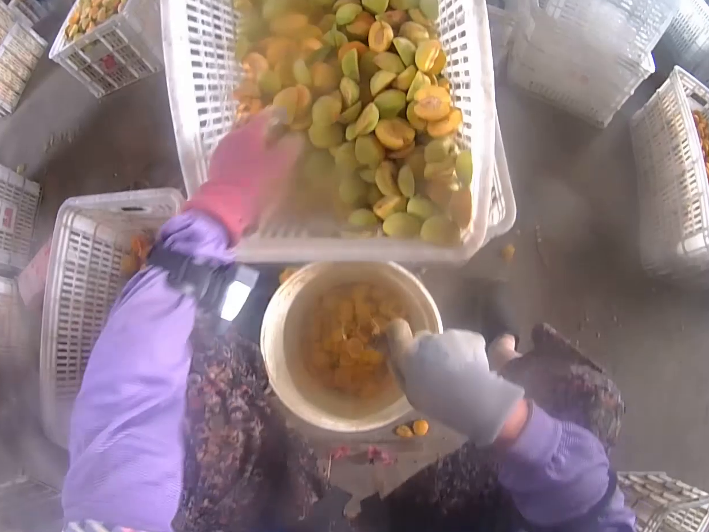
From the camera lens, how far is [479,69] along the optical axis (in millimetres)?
321

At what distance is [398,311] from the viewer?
650 millimetres

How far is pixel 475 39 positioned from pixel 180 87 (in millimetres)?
344

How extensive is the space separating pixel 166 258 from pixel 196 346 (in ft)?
0.332

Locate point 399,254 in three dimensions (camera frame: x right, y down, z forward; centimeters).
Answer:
(5.5, -1.4, 43.0)

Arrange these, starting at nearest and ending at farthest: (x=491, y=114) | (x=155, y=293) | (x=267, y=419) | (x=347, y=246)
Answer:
(x=155, y=293), (x=491, y=114), (x=267, y=419), (x=347, y=246)

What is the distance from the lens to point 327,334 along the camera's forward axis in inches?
27.30

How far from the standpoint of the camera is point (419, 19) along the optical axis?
0.429m

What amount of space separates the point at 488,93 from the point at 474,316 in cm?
48.7

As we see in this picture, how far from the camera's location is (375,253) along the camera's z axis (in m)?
0.429

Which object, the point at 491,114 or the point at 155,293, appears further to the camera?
the point at 491,114

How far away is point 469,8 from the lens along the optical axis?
0.291m

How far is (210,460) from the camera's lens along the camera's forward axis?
299 mm

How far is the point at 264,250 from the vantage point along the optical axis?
1.415 feet

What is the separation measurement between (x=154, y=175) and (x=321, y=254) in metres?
0.688

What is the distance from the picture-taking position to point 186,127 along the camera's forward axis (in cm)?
35.9

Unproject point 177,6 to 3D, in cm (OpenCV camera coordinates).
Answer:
(-20.8, -32.2, 30.4)

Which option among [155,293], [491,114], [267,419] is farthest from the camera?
[267,419]

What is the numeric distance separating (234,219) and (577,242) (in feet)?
2.687

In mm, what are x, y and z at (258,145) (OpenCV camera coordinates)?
(-97, -123, 336)

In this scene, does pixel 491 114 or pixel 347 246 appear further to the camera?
pixel 347 246

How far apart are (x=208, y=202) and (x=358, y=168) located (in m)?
0.237
